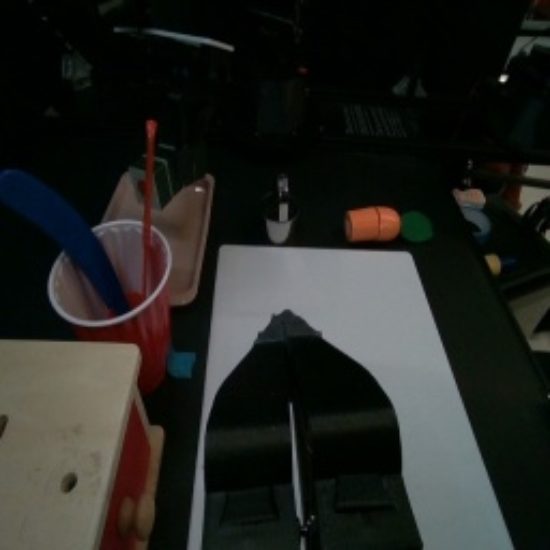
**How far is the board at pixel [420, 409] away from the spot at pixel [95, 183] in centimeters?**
50.0

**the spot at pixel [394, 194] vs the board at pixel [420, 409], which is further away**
spot at pixel [394, 194]

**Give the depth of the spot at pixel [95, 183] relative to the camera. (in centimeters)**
50.3

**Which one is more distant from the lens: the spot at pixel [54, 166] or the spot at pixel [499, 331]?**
spot at pixel [54, 166]

